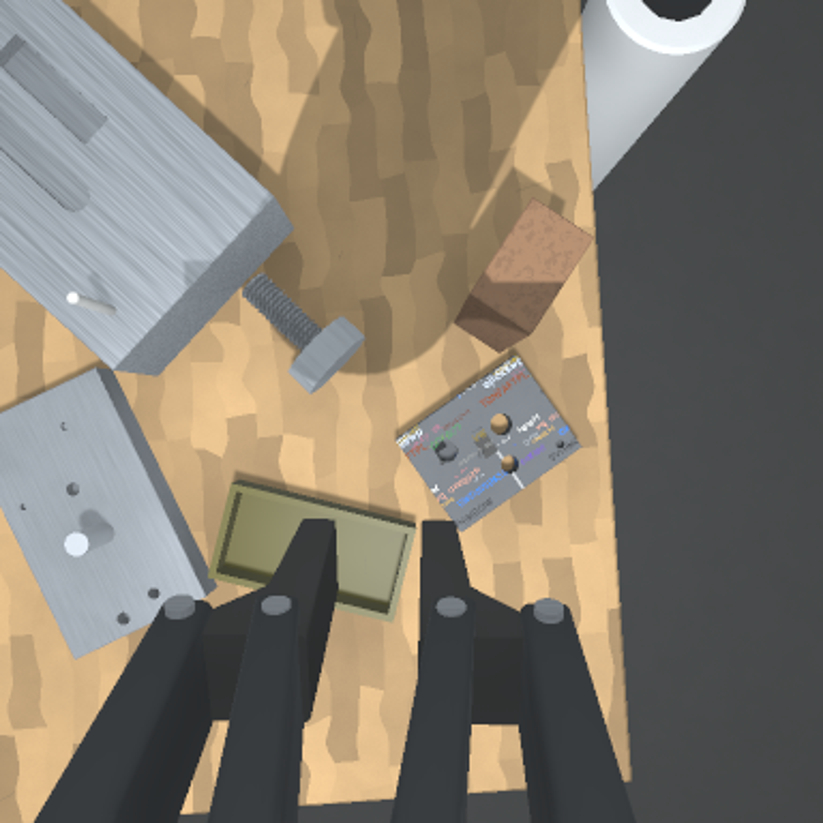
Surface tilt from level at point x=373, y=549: 0 degrees
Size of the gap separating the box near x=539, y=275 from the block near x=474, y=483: 0.6cm
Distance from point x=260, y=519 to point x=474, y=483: 13.7cm
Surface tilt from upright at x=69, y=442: 89 degrees
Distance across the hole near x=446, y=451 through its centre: 1.3cm
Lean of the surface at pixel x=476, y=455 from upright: 90 degrees
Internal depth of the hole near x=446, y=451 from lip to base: 1.1cm
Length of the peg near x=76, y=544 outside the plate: 3.7cm
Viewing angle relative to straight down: 0 degrees
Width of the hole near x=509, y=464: 1.1cm
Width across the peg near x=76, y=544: 1.3cm
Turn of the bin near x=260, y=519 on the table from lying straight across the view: 14 degrees
